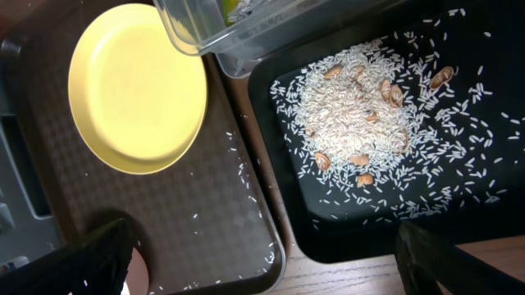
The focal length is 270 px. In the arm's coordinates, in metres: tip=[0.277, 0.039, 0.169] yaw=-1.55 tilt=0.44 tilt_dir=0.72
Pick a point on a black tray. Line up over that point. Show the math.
Black tray: pixel (345, 240)
Going straight down, the gripper lands at: (312, 164)
Offset right in the image ~ 0.035 m
Offset up in the image ~ -0.072 m
Image right, in the arm's axes = (cos(yaw), sin(yaw)) = (cos(-1.55), sin(-1.55)) = (0.021, -1.000)
Image up, in the arm's axes = (-sin(yaw), cos(yaw)) = (1.000, 0.021)
Move = offset right * image right + offset up * image up = 0.035 * (0.021, -1.000) + (-0.072) * (1.000, 0.021) = (-0.071, -0.037) m
Goal = tip + move = (0.277, 0.039) + (-0.071, -0.037) = (0.206, 0.002) m
Distance to move = sqrt((-0.071)**2 + (-0.037)**2) = 0.080 m
Already lined up (within 0.02 m)? 0.080 >= 0.02, so no
